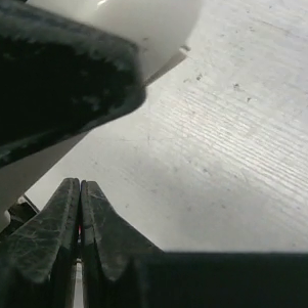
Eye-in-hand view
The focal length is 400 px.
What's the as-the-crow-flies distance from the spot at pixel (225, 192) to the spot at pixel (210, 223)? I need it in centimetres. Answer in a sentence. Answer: The distance separating the spot at pixel (225, 192) and the spot at pixel (210, 223) is roughly 2.0 centimetres.
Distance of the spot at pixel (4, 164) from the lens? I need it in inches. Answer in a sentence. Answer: The spot at pixel (4, 164) has a depth from the camera of 2.6 inches.
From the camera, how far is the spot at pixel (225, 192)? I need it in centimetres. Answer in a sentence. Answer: From where the picture was taken, the spot at pixel (225, 192) is about 24.5 centimetres away.
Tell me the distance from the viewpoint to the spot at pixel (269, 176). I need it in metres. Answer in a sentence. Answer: The range from the camera to the spot at pixel (269, 176) is 0.240 metres.
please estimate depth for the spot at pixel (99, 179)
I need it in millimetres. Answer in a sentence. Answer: In camera coordinates, the spot at pixel (99, 179) has a depth of 271 millimetres.
